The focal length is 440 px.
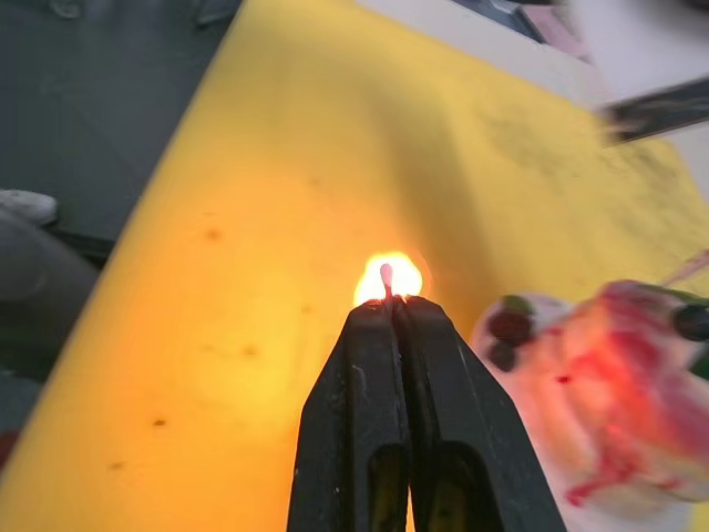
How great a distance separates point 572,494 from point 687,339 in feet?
0.24

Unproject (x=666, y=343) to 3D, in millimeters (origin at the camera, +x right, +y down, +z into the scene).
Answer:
(108, 28, 149)

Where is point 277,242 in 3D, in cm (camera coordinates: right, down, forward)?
(-3.8, -1.0, 20.9)

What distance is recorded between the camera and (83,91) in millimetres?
906

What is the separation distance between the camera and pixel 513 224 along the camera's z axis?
0.30 metres

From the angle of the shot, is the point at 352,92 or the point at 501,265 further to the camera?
the point at 352,92

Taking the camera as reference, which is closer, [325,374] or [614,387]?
[325,374]

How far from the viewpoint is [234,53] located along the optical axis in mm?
287

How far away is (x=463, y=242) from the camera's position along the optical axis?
264mm

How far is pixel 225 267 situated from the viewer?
0.621 feet

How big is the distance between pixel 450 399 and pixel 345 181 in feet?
0.67

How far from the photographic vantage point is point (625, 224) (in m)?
0.37

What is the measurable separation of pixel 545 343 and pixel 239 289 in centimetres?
13.2

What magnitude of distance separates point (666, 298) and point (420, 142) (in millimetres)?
197

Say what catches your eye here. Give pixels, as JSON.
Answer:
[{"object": "flame", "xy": [402, 275]}]

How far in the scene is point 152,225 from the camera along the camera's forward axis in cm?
18.7

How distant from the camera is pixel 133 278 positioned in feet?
0.56

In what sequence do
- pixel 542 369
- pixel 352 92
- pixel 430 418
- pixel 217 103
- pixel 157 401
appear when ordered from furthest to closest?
pixel 352 92
pixel 217 103
pixel 542 369
pixel 157 401
pixel 430 418
